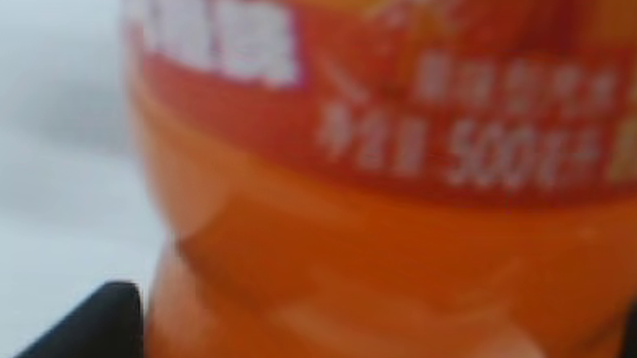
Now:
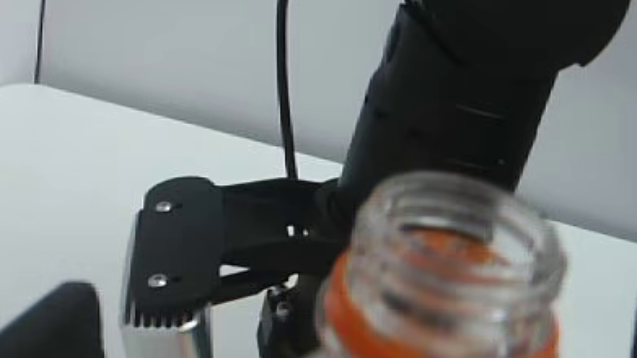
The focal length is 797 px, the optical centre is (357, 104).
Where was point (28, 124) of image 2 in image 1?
out of view
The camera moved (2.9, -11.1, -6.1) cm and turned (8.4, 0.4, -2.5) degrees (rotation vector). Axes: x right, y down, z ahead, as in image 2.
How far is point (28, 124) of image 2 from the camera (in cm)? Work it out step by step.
In image 1: out of view, so can't triangulate
Estimated depth: about 59.4 cm
